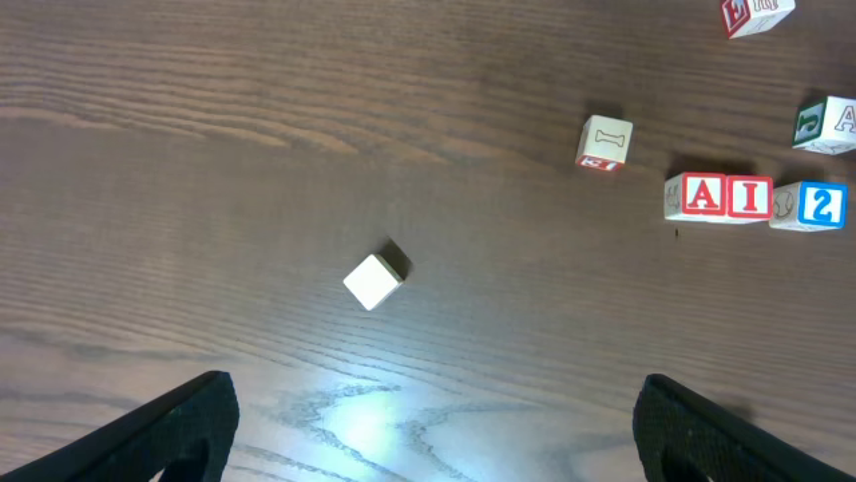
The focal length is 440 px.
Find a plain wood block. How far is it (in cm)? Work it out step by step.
Position in the image: (372, 280)
Opposite edges: (356, 296), (389, 266)
Span in pixels = sqrt((389 - 356)^2 + (296 - 266)^2) = 45 px
True span ≈ 3.3 cm
Distance from the camera = focal length * true span / span in pixels = 440 * 3.3 / 45 = 32.3 cm
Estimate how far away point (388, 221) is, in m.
0.351
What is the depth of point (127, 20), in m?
0.387
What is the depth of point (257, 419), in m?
0.353
